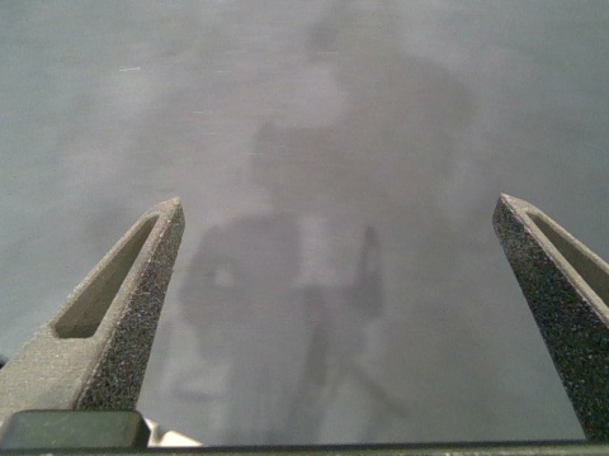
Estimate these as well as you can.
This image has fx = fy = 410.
How far does the camera sit from point (61, 160)? In cm, please. Roughly is fine. Spell it out.
Twenty-five centimetres.
Along the viewing direction, how far away is point (576, 189)? In cm, please. Roughly is fine. Spell it out.
Twenty-nine centimetres.
what is distance of point (404, 386) to the camera
In cm, please. Roughly is fine. Spell it out.
Twenty-eight centimetres.
Depth estimate for point (184, 259), please. In cm, please. Roughly is fine. Spell it out.
Twenty-six centimetres.
Point (102, 172) closer than 10 centimetres to the lens?
No.
I want to know how far point (576, 189) is from point (184, 259). In cm, please. Roughly is fine. Spell it out.
Twenty-seven centimetres.
